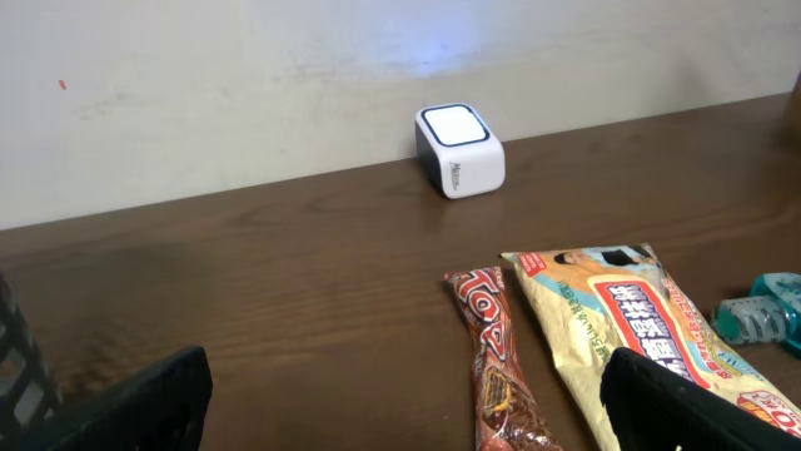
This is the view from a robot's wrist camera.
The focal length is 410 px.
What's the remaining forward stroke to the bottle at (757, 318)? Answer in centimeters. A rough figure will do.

16

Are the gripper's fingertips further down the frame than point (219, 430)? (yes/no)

no

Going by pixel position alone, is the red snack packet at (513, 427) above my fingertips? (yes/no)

no

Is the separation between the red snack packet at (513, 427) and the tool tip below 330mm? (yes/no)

yes

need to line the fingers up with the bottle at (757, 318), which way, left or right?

right

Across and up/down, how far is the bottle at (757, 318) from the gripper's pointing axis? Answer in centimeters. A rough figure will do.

right: 25 and down: 11

